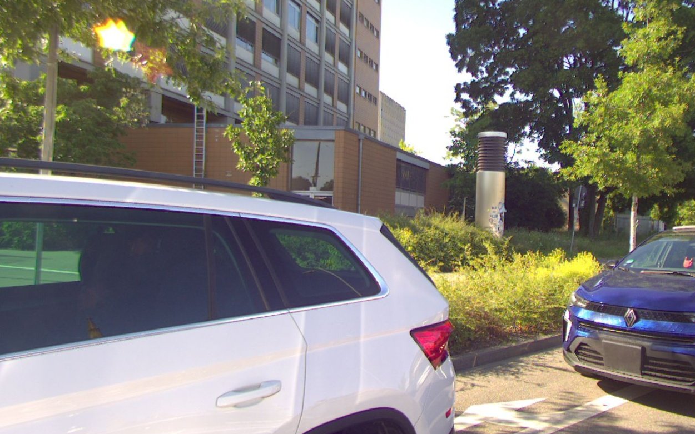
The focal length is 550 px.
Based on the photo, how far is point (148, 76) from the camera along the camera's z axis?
16.3ft

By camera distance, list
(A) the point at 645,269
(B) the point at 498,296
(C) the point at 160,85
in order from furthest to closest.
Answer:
(B) the point at 498,296 > (A) the point at 645,269 > (C) the point at 160,85

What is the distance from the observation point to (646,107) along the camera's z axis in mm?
11059

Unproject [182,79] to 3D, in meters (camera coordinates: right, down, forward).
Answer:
(-1.37, -1.11, 4.73)

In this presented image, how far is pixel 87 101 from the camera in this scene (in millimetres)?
20951

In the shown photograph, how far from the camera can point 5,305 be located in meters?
2.65

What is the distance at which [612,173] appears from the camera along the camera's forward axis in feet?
35.0

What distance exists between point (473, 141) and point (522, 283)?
47.2 ft

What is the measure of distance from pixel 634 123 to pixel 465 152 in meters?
12.3

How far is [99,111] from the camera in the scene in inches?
831

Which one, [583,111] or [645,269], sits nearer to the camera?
[645,269]

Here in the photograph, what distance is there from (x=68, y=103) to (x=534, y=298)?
813 inches

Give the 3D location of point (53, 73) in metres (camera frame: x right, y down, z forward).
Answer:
(-2.31, -1.09, 4.50)

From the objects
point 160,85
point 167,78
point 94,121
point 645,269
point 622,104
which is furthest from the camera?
point 94,121

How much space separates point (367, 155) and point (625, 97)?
15.1m

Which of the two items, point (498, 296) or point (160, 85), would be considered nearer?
point (160, 85)

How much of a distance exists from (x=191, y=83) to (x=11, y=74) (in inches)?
58.9

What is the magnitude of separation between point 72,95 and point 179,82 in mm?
20745

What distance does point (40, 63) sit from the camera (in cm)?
425

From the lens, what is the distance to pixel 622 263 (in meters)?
5.86

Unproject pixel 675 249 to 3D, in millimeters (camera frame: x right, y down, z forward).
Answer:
(4013, 384, 6544)

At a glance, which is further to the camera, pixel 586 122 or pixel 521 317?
pixel 586 122

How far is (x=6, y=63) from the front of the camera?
5731mm
